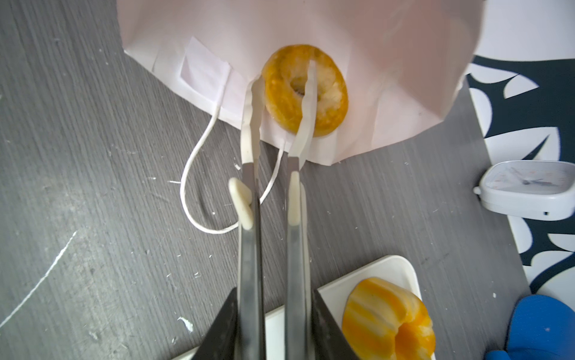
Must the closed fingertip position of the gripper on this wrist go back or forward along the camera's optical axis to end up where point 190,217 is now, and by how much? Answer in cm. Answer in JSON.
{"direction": "forward", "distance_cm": 8.6}

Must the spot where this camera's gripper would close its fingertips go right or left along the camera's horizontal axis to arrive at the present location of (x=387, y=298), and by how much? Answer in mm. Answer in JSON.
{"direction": "right", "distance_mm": 112}

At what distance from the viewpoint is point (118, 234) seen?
0.529 ft

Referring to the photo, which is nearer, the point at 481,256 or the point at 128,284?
the point at 128,284

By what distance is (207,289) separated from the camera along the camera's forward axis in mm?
179

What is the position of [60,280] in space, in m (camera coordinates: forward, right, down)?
(0.146, -0.155, 0.067)

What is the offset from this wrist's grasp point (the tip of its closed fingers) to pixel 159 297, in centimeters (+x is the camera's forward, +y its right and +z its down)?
(7.2, -9.3, 3.8)

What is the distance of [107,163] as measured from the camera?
0.163 m

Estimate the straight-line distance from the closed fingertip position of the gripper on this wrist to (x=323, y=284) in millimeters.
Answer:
147

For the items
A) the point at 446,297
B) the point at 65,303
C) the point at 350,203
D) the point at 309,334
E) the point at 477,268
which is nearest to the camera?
the point at 309,334

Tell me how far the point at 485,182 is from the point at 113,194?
0.491 meters

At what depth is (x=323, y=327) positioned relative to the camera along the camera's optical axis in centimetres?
6.6

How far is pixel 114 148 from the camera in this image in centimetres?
16.6

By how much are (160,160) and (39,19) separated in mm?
134

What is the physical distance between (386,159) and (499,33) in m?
0.314

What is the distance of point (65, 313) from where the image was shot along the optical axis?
14.5 centimetres

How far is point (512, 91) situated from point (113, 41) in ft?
1.877

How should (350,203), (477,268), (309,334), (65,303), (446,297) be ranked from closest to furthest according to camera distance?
1. (309,334)
2. (65,303)
3. (350,203)
4. (446,297)
5. (477,268)

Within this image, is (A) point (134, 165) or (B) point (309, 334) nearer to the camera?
(B) point (309, 334)

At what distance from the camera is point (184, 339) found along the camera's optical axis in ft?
0.555

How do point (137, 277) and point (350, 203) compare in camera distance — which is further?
point (350, 203)

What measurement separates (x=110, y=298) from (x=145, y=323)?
0.106ft

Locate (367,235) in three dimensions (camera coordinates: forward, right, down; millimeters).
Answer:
(248, 114, 62)

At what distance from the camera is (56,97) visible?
156 millimetres

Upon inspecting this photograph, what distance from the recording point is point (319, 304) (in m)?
0.077

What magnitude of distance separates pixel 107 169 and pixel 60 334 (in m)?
0.114

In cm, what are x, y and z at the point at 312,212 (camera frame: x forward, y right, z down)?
(22.4, 4.1, 3.2)
